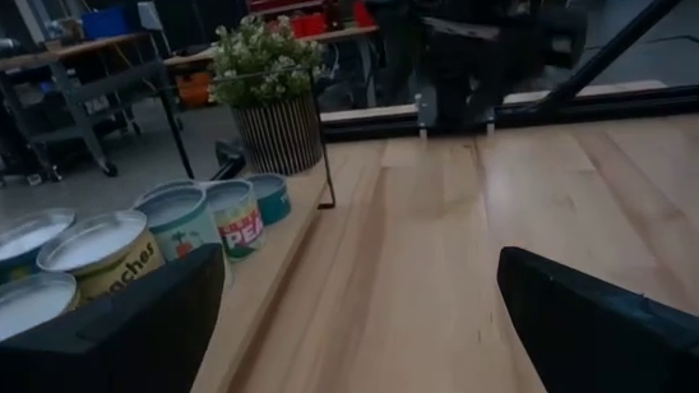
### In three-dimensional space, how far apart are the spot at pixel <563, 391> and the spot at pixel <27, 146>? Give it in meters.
about 4.36m

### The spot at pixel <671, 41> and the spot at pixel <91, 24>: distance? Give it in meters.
about 4.92m

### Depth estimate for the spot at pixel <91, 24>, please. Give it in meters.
about 3.40m

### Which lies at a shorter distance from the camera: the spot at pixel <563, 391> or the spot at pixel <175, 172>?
the spot at pixel <563, 391>

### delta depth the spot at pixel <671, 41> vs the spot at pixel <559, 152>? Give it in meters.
about 2.97m

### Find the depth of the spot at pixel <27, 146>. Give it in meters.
about 3.39m

